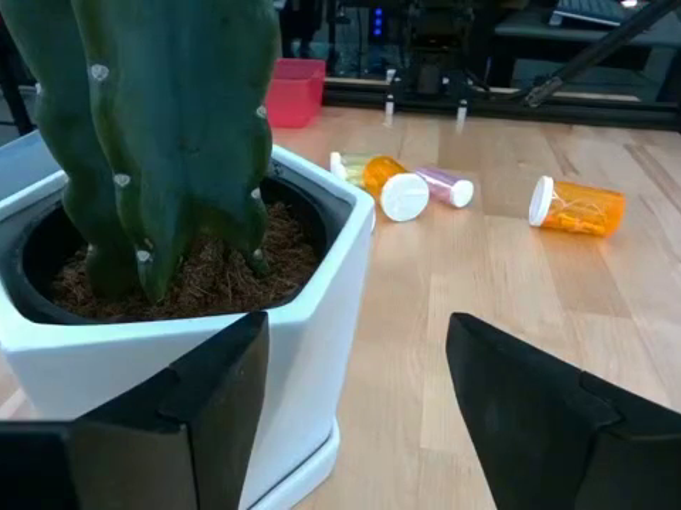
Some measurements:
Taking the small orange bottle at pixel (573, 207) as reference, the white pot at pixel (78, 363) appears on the left side in the photo.
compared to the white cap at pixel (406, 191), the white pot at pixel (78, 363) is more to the left in this shot.
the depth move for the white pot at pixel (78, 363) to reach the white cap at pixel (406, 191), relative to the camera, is farther
